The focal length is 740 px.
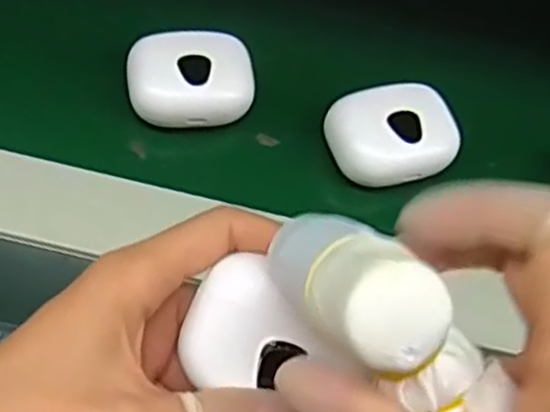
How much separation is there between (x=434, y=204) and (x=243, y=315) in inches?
2.48

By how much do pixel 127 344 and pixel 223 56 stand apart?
0.601ft

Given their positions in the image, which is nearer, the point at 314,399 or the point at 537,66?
the point at 314,399

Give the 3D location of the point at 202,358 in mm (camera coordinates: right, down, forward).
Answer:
(-22, 45, 217)

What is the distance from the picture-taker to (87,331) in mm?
197

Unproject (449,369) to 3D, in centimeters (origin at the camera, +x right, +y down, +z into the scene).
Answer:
(4.0, 3.8, 18.0)

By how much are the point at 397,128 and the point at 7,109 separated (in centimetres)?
61.7

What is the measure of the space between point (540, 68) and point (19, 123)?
622mm

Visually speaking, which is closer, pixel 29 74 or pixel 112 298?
pixel 112 298

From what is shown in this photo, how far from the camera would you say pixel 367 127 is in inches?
13.73

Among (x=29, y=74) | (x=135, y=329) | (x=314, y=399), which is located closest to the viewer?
(x=314, y=399)

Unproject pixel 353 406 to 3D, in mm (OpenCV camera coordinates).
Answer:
(18, 48, 179)

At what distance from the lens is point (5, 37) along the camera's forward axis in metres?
0.797

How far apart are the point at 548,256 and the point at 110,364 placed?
112mm

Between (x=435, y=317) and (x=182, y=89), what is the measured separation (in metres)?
0.212

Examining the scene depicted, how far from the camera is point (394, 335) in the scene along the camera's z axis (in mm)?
153

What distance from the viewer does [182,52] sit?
341 mm

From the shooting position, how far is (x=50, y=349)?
0.631 ft

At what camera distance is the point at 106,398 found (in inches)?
7.39

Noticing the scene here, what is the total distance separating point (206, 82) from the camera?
341 mm

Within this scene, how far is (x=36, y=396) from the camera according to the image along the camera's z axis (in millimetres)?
185

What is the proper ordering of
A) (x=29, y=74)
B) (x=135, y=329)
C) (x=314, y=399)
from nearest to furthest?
(x=314, y=399) < (x=135, y=329) < (x=29, y=74)

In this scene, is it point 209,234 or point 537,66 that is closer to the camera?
point 209,234
